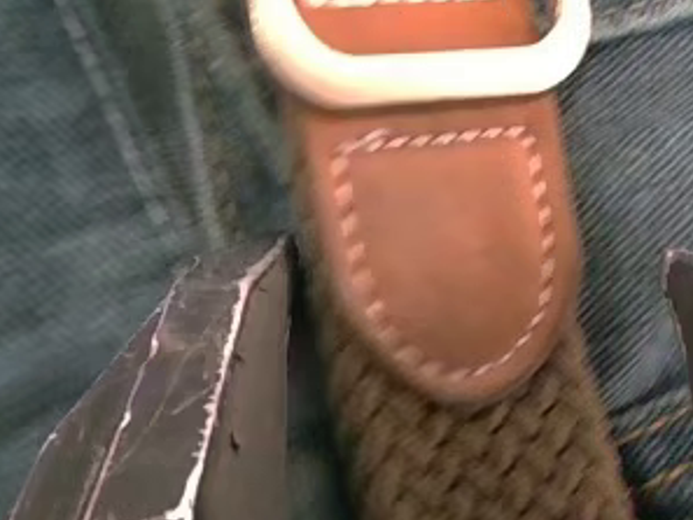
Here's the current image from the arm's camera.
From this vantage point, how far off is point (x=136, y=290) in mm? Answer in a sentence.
The depth of point (x=136, y=290) is 107 mm.
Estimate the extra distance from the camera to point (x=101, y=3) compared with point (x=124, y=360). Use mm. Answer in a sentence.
Behind point (x=124, y=360), at a greater camera distance, sits point (x=101, y=3), by 39 mm.
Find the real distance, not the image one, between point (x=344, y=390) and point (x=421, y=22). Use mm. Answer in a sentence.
The estimated distance from point (x=421, y=22) to point (x=344, y=390) is 42 mm.
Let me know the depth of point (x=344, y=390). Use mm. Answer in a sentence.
The depth of point (x=344, y=390) is 99 mm.
